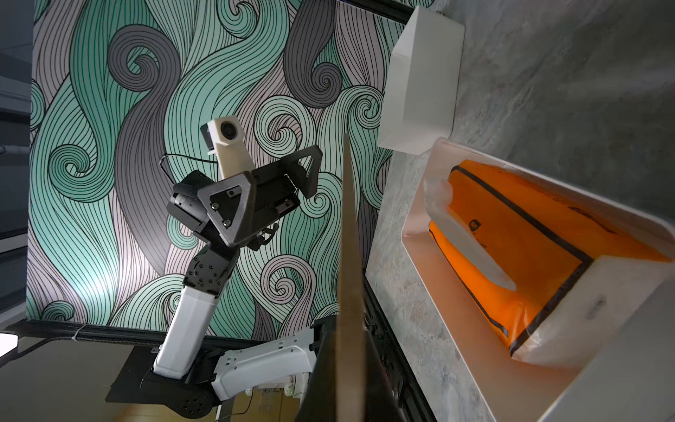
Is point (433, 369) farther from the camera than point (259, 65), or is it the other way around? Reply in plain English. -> Point (259, 65) is further away.
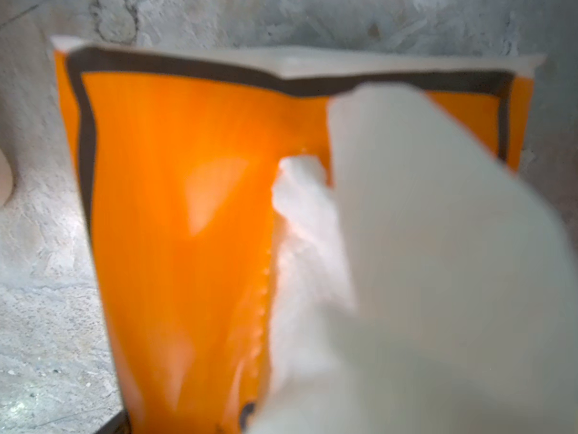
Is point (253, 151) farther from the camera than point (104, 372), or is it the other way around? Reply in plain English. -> Point (104, 372) is further away.
